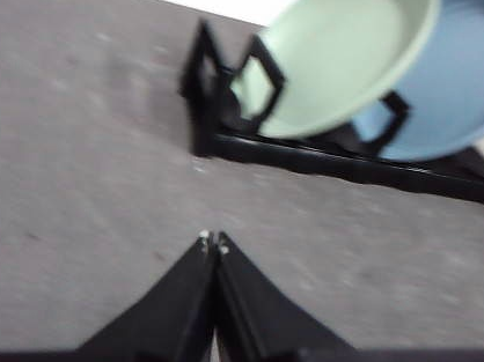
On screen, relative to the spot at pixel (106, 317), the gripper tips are higher.
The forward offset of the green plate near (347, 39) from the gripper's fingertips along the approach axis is 360 millimeters.
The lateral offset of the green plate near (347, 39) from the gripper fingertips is 120 millimeters to the right.
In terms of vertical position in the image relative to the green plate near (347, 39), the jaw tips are further down.
